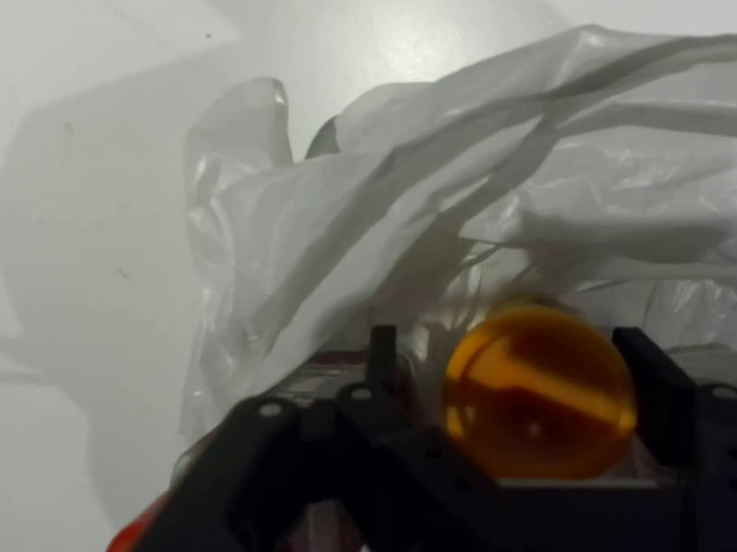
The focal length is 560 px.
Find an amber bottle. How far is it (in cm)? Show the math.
Pixel: (538, 392)
Endpoints: (442, 387), (633, 391)
Apparent span = √((633 - 442)² + (391 - 387)²) = 191 px
Physical span ≈ 4.9 cm
Depth = focal length × physical span / apparent span = 560 × 4.9 / 191 = 14.4 cm
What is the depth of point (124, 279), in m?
0.24
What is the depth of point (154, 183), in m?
0.23
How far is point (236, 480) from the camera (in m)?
0.09
